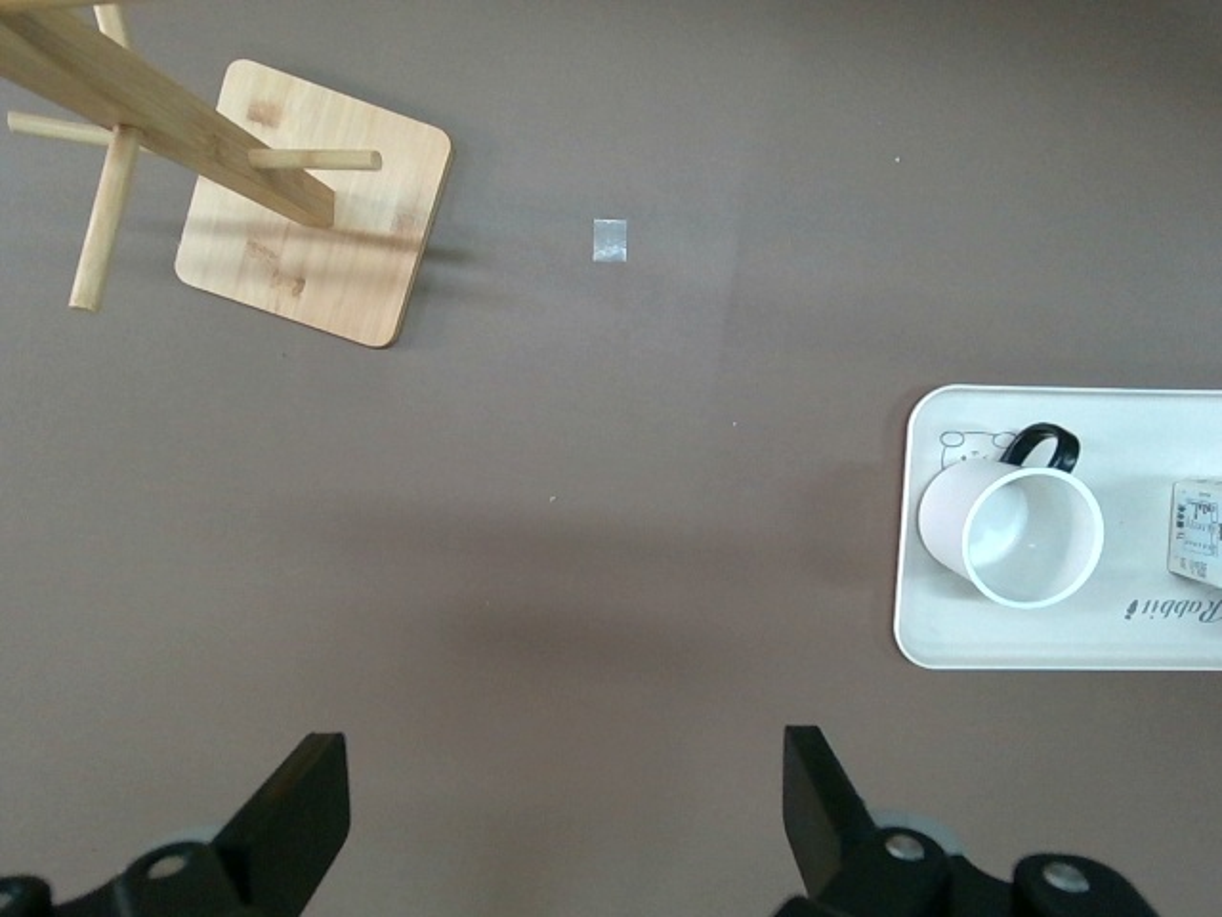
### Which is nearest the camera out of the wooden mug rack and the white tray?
The wooden mug rack.

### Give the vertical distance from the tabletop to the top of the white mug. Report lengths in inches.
2.5 in.

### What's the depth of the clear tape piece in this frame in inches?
20.9 in.

